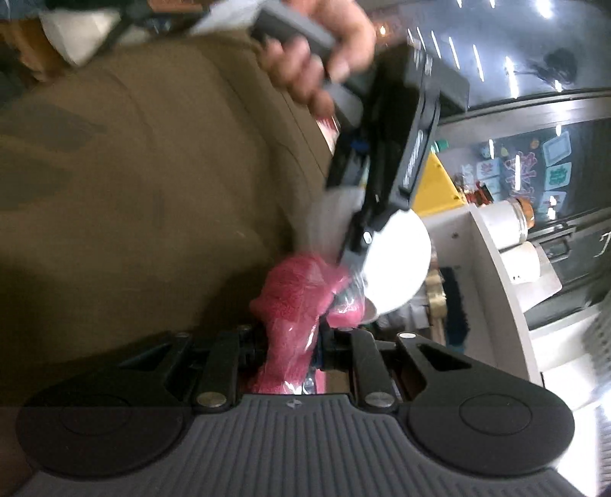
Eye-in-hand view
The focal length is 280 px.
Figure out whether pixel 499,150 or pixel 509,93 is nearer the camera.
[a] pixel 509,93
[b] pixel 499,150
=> [a] pixel 509,93
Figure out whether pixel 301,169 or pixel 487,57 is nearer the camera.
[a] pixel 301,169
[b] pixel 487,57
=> [a] pixel 301,169
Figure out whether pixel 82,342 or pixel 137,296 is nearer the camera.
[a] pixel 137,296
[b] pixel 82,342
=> [b] pixel 82,342
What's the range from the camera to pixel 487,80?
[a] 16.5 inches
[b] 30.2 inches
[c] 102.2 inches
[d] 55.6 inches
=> [b] 30.2 inches
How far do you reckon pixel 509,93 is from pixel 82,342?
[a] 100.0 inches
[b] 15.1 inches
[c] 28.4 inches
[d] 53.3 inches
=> [d] 53.3 inches
